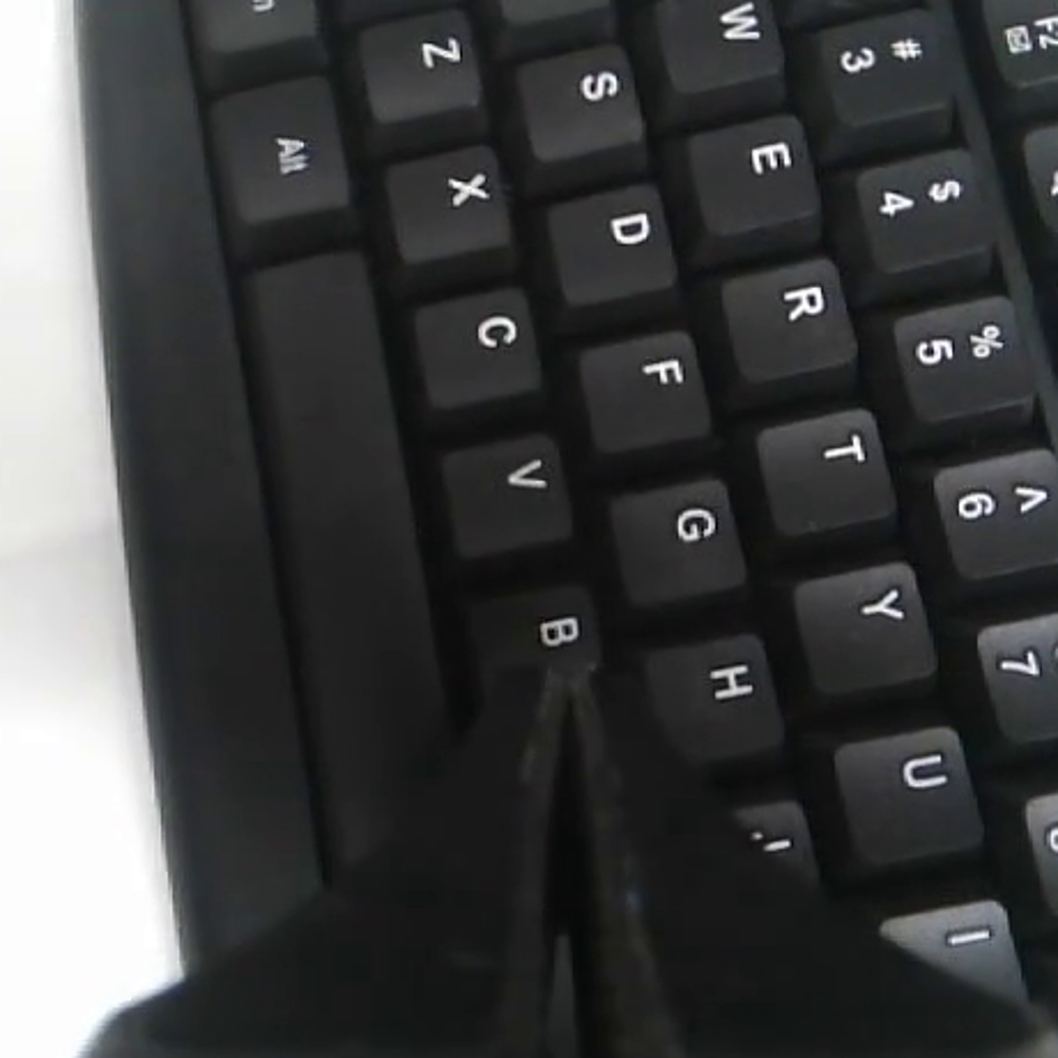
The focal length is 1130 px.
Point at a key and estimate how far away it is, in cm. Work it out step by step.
Pixel: (274, 136)
Endpoints: (265, 89), (296, 251)
Apparent size = √((296 - 265)² + (251 - 89)²) = 165 px
Real size ≈ 2.2 cm
Distance from the camera = focal length · real size / apparent size = 1130 · 2.2 / 165 = 15.1 cm
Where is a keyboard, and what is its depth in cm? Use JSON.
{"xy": [792, 357], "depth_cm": 13.7}
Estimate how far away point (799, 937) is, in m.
0.067
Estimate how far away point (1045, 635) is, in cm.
13.0
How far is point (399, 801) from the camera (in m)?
0.132
